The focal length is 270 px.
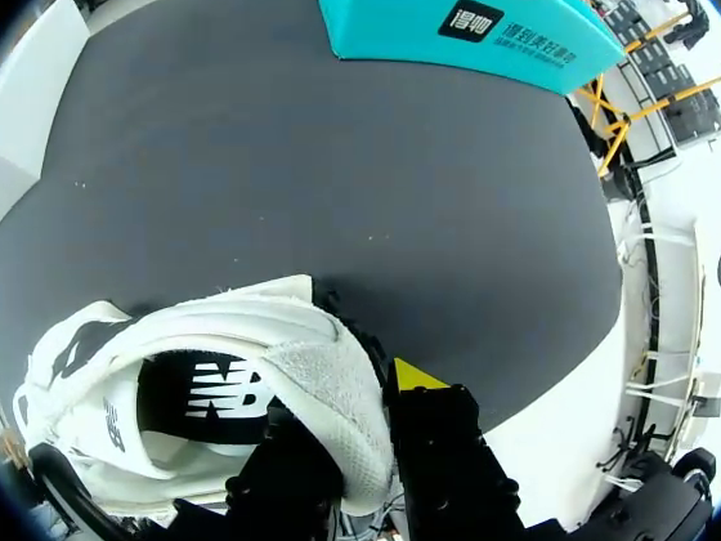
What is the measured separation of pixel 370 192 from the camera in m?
0.215

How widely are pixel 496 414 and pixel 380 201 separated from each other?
0.243 m

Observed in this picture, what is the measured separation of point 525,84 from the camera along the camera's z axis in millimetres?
272

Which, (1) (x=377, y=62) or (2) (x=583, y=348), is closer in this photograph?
(1) (x=377, y=62)

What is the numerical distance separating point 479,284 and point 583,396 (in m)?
0.304

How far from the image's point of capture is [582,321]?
10.48 inches

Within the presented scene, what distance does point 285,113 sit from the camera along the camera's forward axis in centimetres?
20.4

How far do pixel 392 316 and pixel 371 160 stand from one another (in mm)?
130

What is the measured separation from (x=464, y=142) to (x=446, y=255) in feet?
0.394

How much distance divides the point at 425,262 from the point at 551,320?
0.178 m

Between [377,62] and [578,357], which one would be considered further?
[578,357]

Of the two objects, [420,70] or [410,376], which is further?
[420,70]

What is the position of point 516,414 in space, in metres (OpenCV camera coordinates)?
(0.177, 0.168, 0.244)

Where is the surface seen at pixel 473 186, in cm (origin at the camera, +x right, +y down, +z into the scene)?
(10.7, -8.1, 23.6)

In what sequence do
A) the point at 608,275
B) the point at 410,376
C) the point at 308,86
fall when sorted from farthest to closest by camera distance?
1. the point at 608,275
2. the point at 308,86
3. the point at 410,376

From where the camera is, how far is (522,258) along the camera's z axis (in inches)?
9.62

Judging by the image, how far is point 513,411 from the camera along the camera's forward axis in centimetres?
23.7

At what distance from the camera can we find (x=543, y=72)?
9.42 inches

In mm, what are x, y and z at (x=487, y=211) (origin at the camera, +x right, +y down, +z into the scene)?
(122, -56, 238)

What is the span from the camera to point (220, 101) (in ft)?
0.629

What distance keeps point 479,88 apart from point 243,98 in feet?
0.862

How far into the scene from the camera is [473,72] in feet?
0.822

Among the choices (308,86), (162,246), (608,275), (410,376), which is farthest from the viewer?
(608,275)
